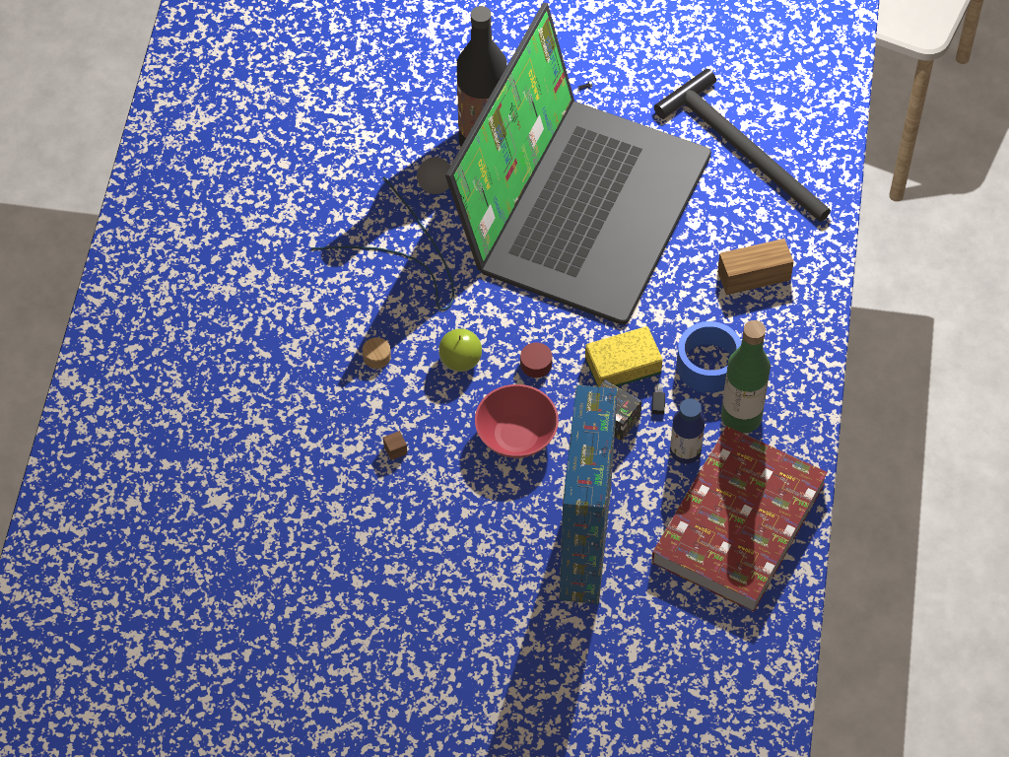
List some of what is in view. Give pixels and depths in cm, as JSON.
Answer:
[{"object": "bowl", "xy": [516, 421], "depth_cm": 364.7}, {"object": "bottle", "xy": [687, 432], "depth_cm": 354.1}]

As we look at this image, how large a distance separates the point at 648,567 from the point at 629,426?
0.221 meters

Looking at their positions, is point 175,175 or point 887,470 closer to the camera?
point 175,175

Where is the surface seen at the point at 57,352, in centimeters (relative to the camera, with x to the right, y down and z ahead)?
(-84.2, -4.9, 472.2)

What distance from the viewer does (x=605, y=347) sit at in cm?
367.4

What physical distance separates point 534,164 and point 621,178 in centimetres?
13.6

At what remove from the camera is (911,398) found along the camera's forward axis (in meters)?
4.663

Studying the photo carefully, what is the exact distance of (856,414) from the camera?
15.240ft

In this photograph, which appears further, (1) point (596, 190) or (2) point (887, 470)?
(2) point (887, 470)

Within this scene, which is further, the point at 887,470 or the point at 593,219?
the point at 887,470

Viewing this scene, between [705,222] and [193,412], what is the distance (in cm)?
83.3

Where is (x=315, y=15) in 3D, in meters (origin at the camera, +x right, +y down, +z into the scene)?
(-0.305, -0.588, 4.059)

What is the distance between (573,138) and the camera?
3.909 metres

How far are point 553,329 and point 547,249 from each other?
0.448ft

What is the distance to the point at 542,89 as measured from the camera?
3.831 meters

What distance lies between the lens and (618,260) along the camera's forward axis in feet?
12.426

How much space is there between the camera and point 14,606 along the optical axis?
3.495 metres

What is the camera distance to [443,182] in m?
3.831
